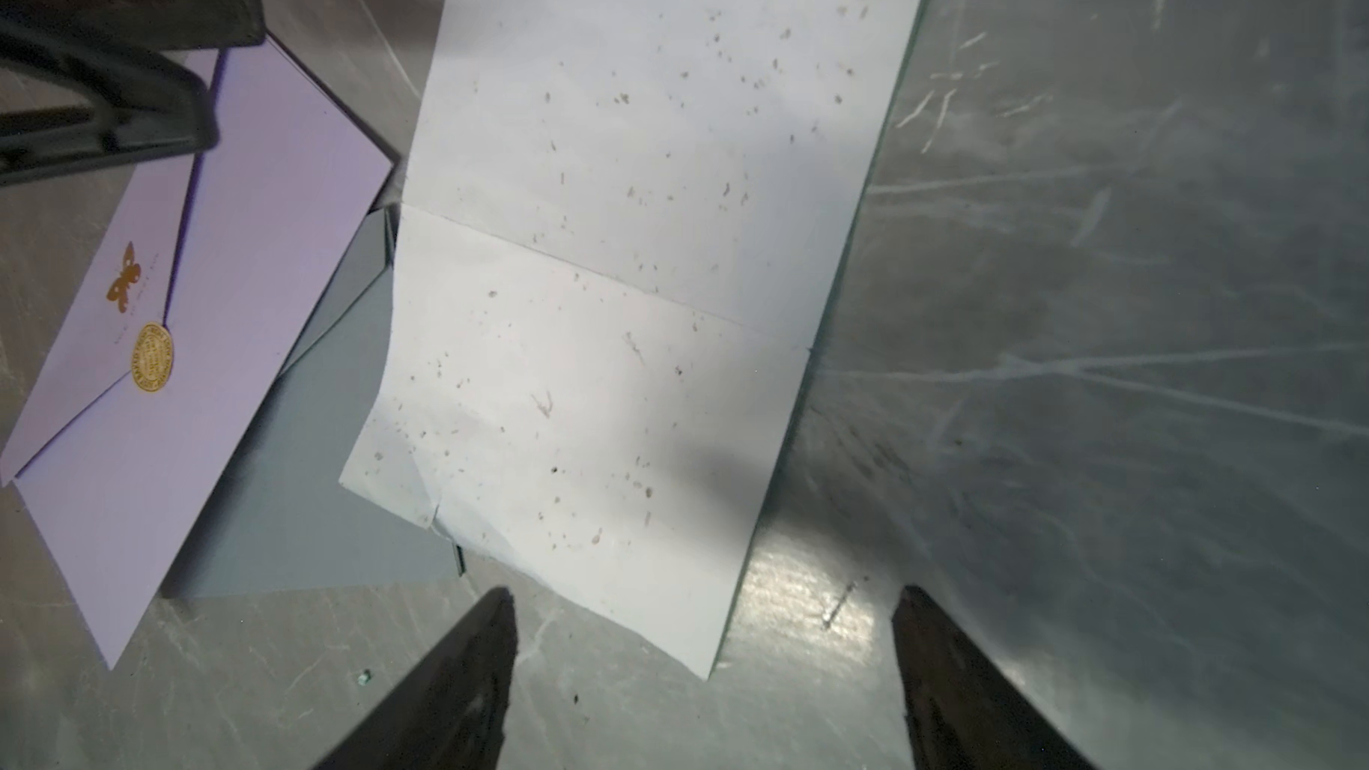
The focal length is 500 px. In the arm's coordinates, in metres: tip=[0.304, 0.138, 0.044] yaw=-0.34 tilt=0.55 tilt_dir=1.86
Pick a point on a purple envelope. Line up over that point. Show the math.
Purple envelope: at (232, 228)
Spot straight below the gripper: (752, 540)
Gap right in the picture ≈ -0.190 m
Gap up in the picture ≈ 0.080 m
Picture right, in the arm's axes = (cos(yaw), sin(yaw)) = (cos(-0.34), sin(-0.34)) = (0.943, -0.333)
Picture up, in the arm's axes = (-sin(yaw), cos(yaw)) = (0.333, 0.943)
Move = gap right × picture right + gap up × picture up = -0.190 × (0.943, -0.333) + 0.080 × (0.333, 0.943) = (-0.153, 0.139) m
Target = tip + move = (0.304, 0.138) + (-0.153, 0.139) = (0.151, 0.277) m
Distance to move = √((-0.153)² + 0.139²) = 0.207 m
Already lined up (within 0.02 m)? 0.207 ≥ 0.02, so no
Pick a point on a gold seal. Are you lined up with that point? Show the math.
Gold seal: at (152, 359)
Spot straight below the gripper: (752, 540)
Gap right in the picture ≈ -0.229 m
Gap up in the picture ≈ 0.036 m
Picture right, in the arm's axes = (cos(yaw), sin(yaw)) = (cos(-0.34), sin(-0.34)) = (0.943, -0.333)
Picture up, in the arm's axes = (-sin(yaw), cos(yaw)) = (0.333, 0.943)
Move = gap right × picture right + gap up × picture up = -0.229 × (0.943, -0.333) + 0.036 × (0.333, 0.943) = (-0.204, 0.110) m
Target = tip + move = (0.304, 0.138) + (-0.204, 0.110) = (0.100, 0.248) m
Distance to move = √((-0.204)² + 0.110²) = 0.232 m
Lined up (within 0.02 m)? 0.232 ≥ 0.02, so no
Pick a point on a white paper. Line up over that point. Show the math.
White paper: at (671, 55)
Spot straight below the gripper: (752, 540)
Gap right in the picture ≈ -0.022 m
Gap up in the picture ≈ 0.114 m
Picture right, in the arm's axes = (cos(yaw), sin(yaw)) = (cos(-0.34), sin(-0.34)) = (0.943, -0.333)
Picture up, in the arm's axes = (-sin(yaw), cos(yaw)) = (0.333, 0.943)
Move = gap right × picture right + gap up × picture up = -0.022 × (0.943, -0.333) + 0.114 × (0.333, 0.943) = (0.017, 0.115) m
Target = tip + move = (0.304, 0.138) + (0.017, 0.115) = (0.321, 0.253) m
Distance to move = √(0.017² + 0.115²) = 0.116 m
Already lined up (within 0.02 m)? 0.116 ≥ 0.02, so no
